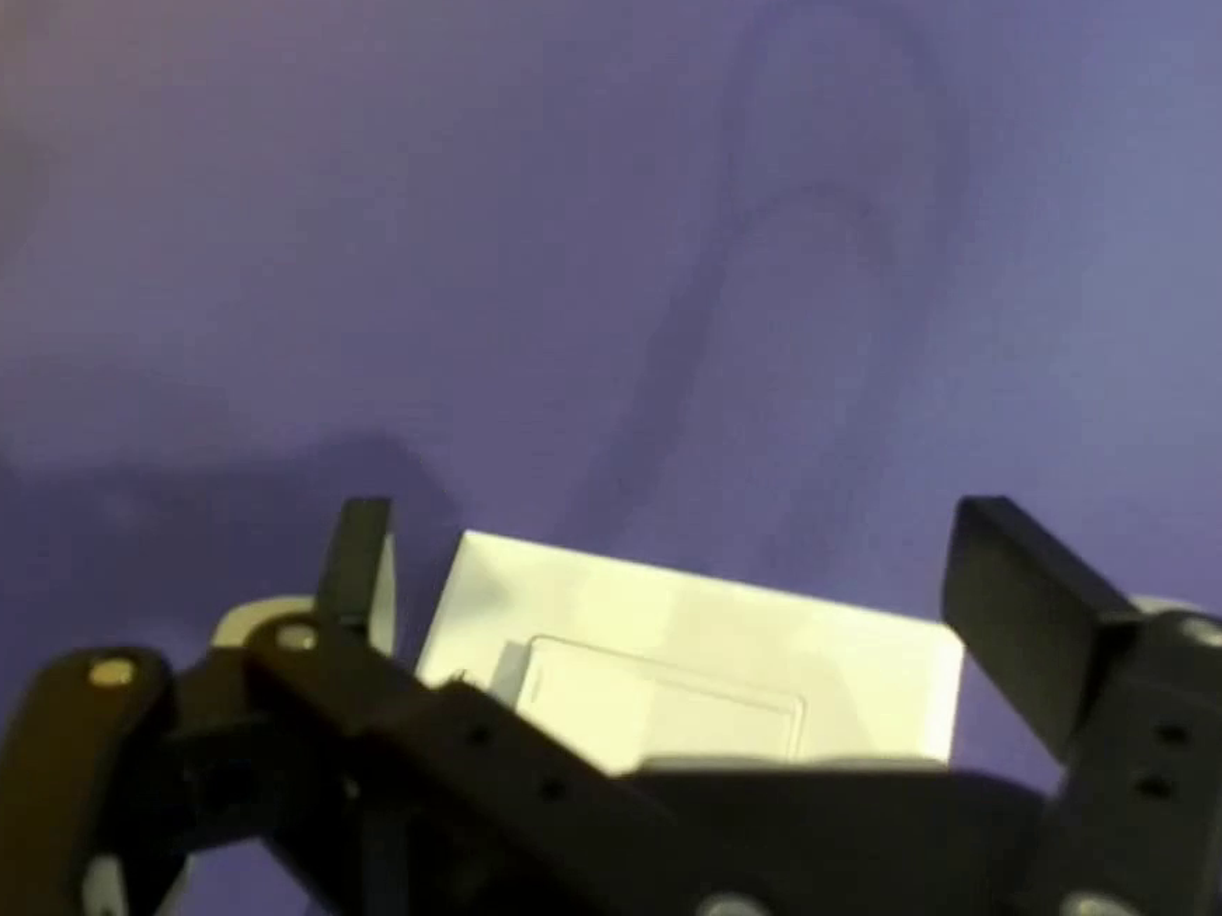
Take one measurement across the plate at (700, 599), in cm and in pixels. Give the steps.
True span: about 12.1 cm
Opposite edges: (430, 630), (953, 731)
Span in pixels = sqrt((953 - 430)^2 + (731 - 630)^2) = 533 px
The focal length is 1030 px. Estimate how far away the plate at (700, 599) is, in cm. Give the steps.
Depth = focal length * true span / span in pixels = 1030 * 12.1 / 533 = 23.4 cm
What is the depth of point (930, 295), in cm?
26.1
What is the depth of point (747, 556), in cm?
24.8
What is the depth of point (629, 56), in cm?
34.2
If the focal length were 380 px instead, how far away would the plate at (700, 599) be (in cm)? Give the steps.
Depth = focal length * true span / span in pixels = 380 * 12.1 / 533 = 8.6 cm
